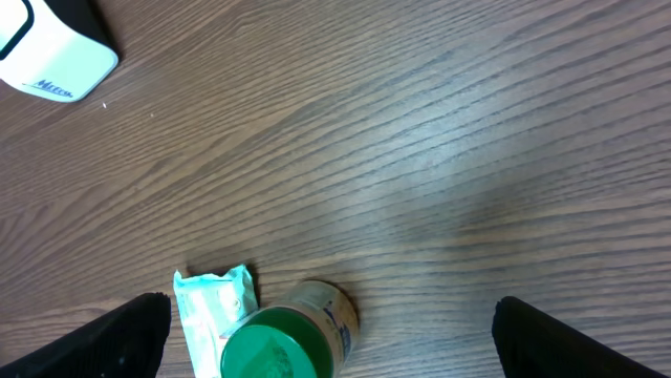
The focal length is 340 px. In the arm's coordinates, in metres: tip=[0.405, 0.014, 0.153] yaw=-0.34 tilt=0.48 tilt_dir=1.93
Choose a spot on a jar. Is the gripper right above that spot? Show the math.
Jar: pixel (297, 339)
Where the gripper would land: (404, 222)
Offset right in the image ≈ -0.047 m
Offset up in the image ≈ -0.056 m
Image right, in the arm's axes = (cos(yaw), sin(yaw)) = (cos(-0.34), sin(-0.34)) = (0.943, -0.333)
Image up, in the arm's axes = (-sin(yaw), cos(yaw)) = (0.333, 0.943)
Move = offset right × image right + offset up × image up = -0.047 × (0.943, -0.333) + (-0.056) × (0.333, 0.943) = (-0.063, -0.037) m
Target = tip + move = (0.405, 0.014) + (-0.063, -0.037) = (0.342, -0.023) m
Length of the move = √((-0.063)² + (-0.037)²) = 0.073 m
Lined up (within 0.02 m)? 0.073 ≥ 0.02, so no
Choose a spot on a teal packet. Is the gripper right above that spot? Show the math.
Teal packet: pixel (217, 303)
Where the gripper would land: (404, 222)
Offset right in the image ≈ -0.143 m
Offset up in the image ≈ -0.072 m
Image right, in the arm's axes = (cos(yaw), sin(yaw)) = (cos(-0.34), sin(-0.34)) = (0.943, -0.333)
Image up, in the arm's axes = (-sin(yaw), cos(yaw)) = (0.333, 0.943)
Move = offset right × image right + offset up × image up = -0.143 × (0.943, -0.333) + (-0.072) × (0.333, 0.943) = (-0.159, -0.020) m
Target = tip + move = (0.405, 0.014) + (-0.159, -0.020) = (0.246, -0.006) m
Length of the move = √((-0.159)² + (-0.020)²) = 0.160 m
Lined up (within 0.02 m)? 0.160 ≥ 0.02, so no
